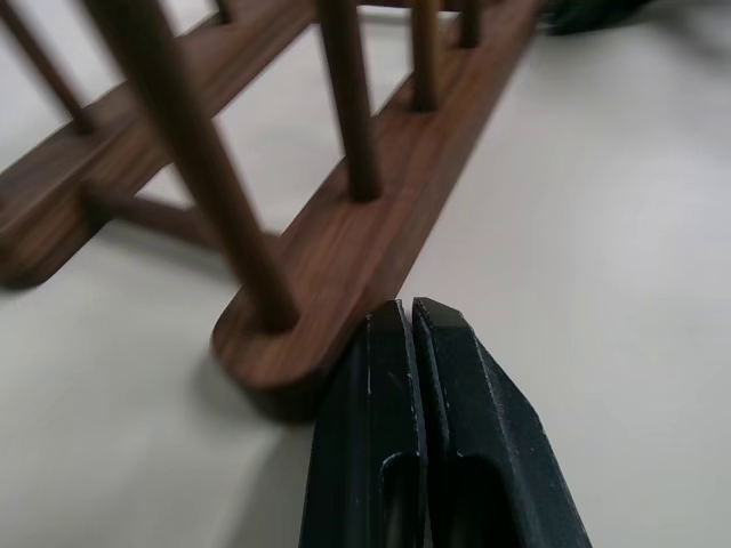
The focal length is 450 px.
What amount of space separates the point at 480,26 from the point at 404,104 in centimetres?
4.7

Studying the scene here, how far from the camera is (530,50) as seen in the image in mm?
187

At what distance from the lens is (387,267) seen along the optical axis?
0.099 metres

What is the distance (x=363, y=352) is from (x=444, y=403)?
18 mm

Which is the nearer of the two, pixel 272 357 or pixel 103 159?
pixel 272 357

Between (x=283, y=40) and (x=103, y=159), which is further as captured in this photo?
(x=283, y=40)

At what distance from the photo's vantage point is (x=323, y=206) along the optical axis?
0.355 feet

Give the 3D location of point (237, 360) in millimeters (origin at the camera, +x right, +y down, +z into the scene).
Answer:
(-24, 16, 83)

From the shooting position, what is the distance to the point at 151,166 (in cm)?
15.5

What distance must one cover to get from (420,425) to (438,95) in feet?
0.317

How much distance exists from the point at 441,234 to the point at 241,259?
72mm

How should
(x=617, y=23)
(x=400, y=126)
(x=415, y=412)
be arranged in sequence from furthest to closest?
1. (x=617, y=23)
2. (x=400, y=126)
3. (x=415, y=412)

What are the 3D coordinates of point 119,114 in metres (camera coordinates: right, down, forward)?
(-0.085, -0.055, 0.153)

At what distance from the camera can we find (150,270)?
5.06 inches

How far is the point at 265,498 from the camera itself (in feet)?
0.283

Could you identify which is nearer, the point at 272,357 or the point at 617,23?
the point at 272,357

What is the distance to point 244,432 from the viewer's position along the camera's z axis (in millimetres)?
95

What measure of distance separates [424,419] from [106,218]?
12.6 cm

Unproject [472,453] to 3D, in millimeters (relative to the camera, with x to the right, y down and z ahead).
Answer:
(13, 23, 57)

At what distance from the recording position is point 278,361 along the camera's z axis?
0.081 metres

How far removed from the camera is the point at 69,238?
136 millimetres

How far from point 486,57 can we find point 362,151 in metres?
0.077

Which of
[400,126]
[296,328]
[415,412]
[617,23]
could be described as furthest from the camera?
[617,23]
